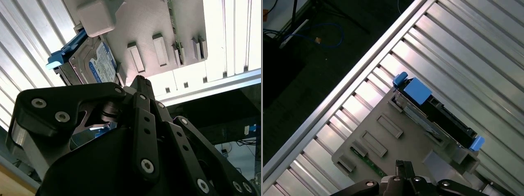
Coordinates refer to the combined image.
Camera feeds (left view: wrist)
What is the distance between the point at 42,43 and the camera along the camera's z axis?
1.004 feet

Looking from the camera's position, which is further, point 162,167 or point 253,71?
point 253,71

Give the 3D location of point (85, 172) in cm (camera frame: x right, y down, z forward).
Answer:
(-1.7, 2.7, 6.1)

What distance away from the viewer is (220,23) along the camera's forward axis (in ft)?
0.906

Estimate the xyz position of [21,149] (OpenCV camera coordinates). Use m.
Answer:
(-0.054, 0.025, 0.081)

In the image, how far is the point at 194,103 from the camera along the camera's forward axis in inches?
49.64

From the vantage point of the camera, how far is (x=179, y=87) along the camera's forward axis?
0.355m

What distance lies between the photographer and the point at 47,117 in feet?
0.232

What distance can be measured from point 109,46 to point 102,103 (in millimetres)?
211

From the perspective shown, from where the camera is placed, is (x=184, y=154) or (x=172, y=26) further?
(x=172, y=26)

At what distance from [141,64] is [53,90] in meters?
0.240

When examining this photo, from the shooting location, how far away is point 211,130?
107.2 cm

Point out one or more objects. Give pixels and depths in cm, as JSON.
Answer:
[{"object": "disk", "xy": [96, 60], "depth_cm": 22.3}]

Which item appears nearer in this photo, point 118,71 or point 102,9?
point 102,9

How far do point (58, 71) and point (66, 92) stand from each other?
0.091m

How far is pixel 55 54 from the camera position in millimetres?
156

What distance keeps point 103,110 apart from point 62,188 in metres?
0.063

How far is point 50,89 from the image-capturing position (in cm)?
8.6
